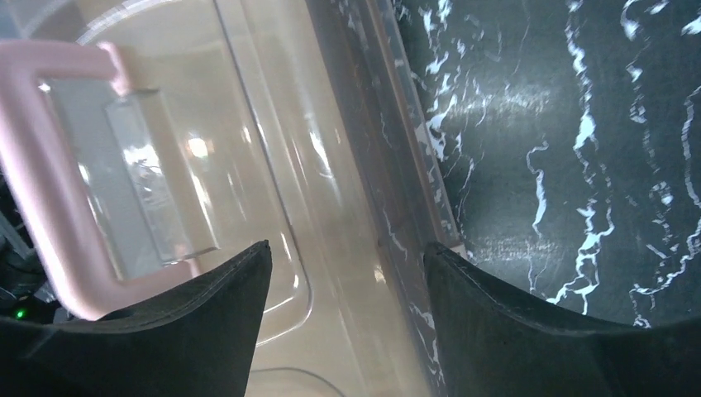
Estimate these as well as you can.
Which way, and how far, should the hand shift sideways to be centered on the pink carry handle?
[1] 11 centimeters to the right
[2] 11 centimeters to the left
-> 2
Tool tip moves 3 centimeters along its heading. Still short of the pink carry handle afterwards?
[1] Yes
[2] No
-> 2
